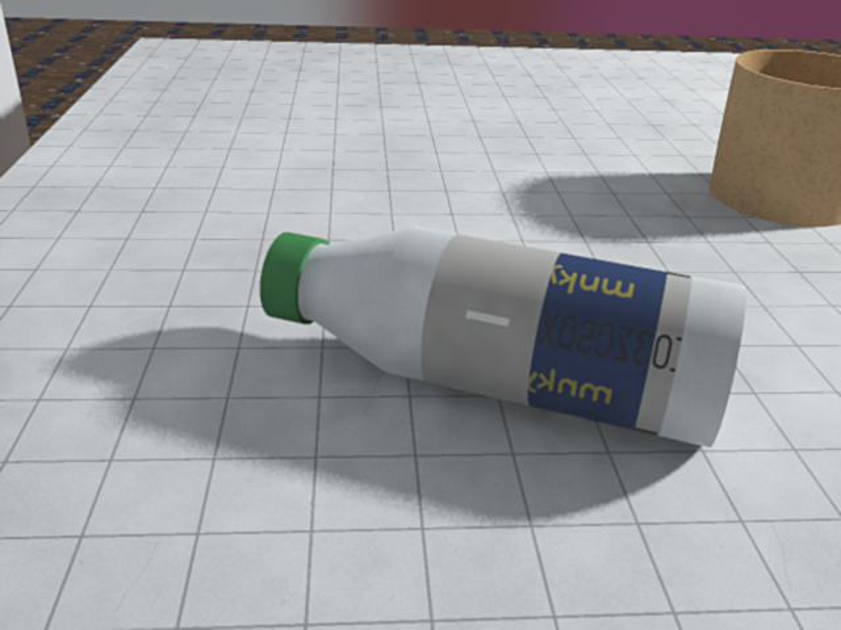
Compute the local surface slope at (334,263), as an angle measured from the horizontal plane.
38 degrees
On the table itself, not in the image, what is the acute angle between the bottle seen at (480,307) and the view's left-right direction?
19 degrees
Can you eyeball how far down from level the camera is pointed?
31 degrees
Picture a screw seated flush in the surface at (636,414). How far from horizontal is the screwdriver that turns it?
19 degrees
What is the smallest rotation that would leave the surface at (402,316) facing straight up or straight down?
70 degrees
